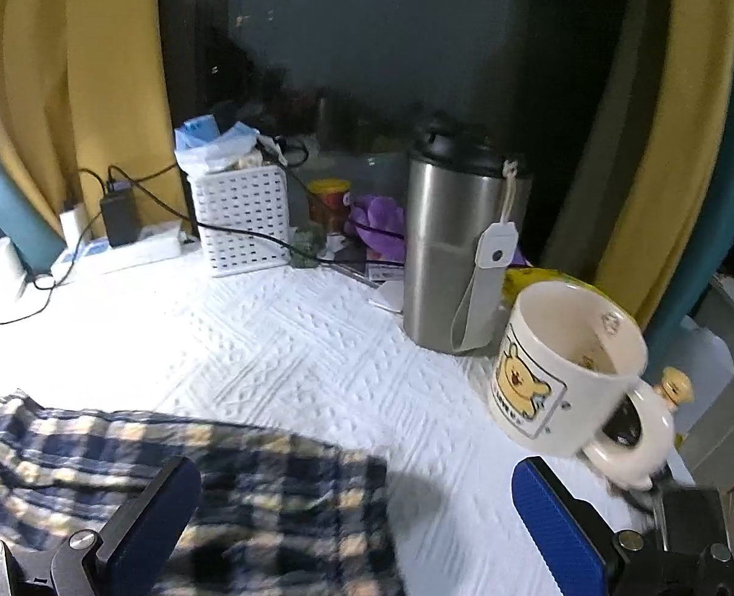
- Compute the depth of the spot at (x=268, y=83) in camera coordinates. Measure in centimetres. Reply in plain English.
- 40.0cm from the camera.
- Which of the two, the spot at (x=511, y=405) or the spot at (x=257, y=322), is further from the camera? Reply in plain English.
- That would be the spot at (x=257, y=322).
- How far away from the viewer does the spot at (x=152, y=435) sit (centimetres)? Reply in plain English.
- The depth is 19.3cm.
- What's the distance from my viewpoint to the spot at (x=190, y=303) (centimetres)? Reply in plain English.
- Roughly 34.3cm.
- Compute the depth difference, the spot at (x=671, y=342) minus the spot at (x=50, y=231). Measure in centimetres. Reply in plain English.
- 21.8cm, approximately.
